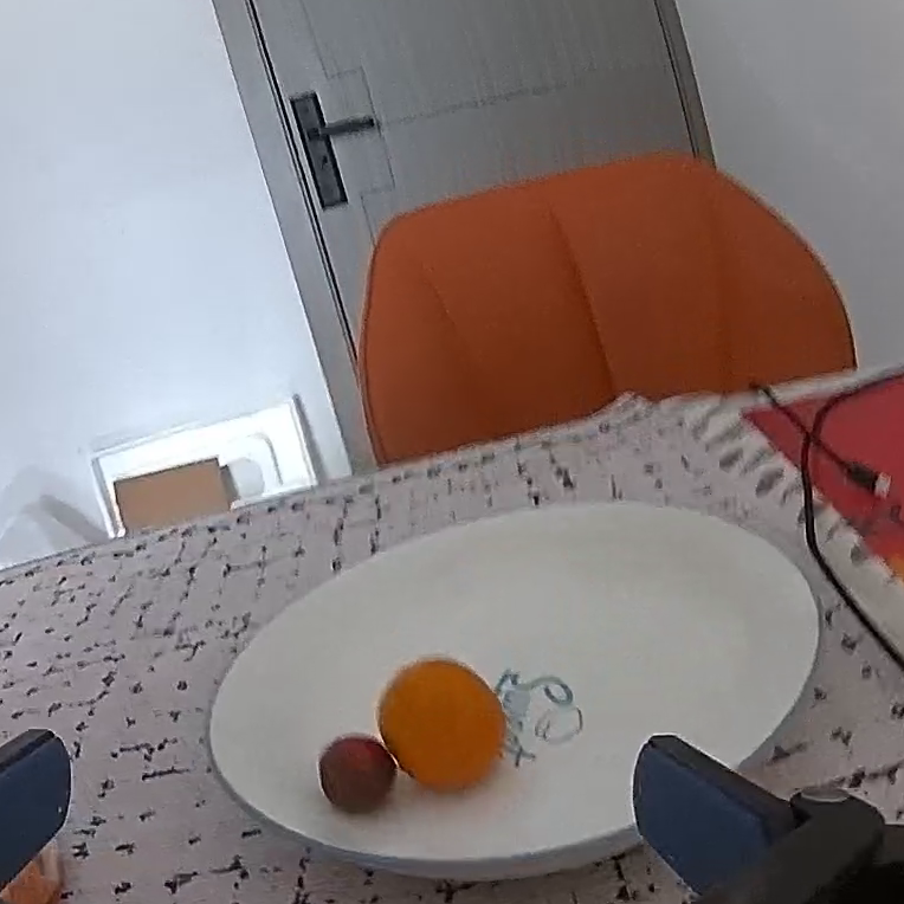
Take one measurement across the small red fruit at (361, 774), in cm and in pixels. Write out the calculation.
Real size ~ 2.4 cm
Endpoints: (318, 774), (396, 774)
Size in pixels = 396 - 318 = 78 px
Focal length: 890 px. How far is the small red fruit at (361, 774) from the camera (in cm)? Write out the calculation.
Distance from the camera = focal length * real size / size in pixels = 890 * 2.4 / 78 = 27.4 cm
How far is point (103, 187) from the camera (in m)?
1.66
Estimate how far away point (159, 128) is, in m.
1.61
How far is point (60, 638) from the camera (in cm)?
47.9
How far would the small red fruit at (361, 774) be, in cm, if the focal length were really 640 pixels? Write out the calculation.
Distance from the camera = focal length * real size / size in pixels = 640 * 2.4 / 78 = 19.7 cm
